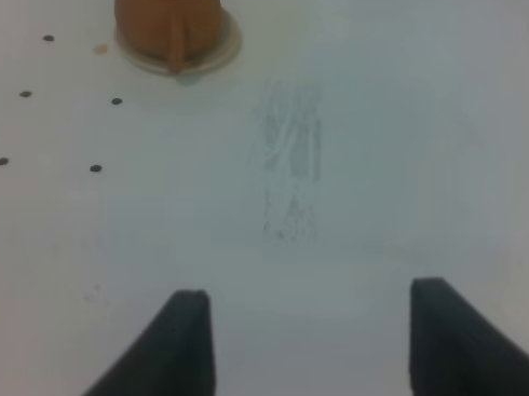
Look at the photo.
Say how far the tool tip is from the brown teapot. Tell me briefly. About 439 mm straight-line.
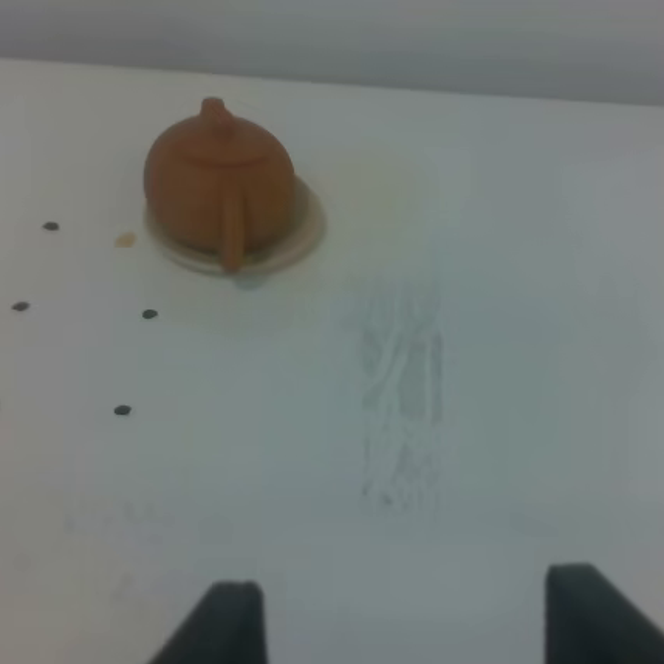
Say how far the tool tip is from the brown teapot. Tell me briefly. About 441 mm straight-line.
